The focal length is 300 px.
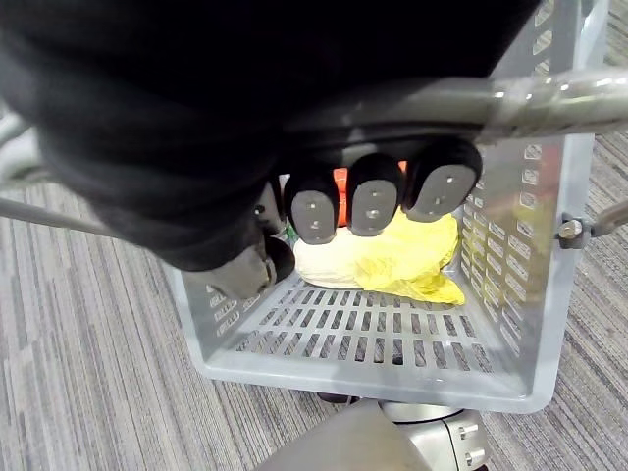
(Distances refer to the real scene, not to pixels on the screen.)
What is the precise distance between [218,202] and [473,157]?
6.7 cm

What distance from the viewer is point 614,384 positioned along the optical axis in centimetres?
48.8

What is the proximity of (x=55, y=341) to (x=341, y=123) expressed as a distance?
0.923 m

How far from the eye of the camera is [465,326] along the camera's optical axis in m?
0.277

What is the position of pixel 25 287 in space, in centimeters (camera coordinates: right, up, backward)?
(-75.4, -10.9, -79.0)

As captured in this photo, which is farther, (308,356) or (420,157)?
(308,356)

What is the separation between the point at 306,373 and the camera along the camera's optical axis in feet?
0.818

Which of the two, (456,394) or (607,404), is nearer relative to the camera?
(456,394)

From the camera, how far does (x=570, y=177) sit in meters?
0.163

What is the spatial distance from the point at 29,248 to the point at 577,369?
1.308 m

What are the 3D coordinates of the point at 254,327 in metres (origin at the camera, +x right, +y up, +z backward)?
(-0.052, -0.080, -0.296)

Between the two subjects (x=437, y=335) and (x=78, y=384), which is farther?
(x=78, y=384)

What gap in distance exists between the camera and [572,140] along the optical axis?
0.156 metres

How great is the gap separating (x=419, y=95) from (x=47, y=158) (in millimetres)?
75

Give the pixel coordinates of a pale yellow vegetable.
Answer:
[392,260]

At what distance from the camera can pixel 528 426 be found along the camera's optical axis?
489 mm

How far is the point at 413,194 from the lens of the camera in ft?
0.304

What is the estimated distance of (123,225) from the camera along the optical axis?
0.209ft
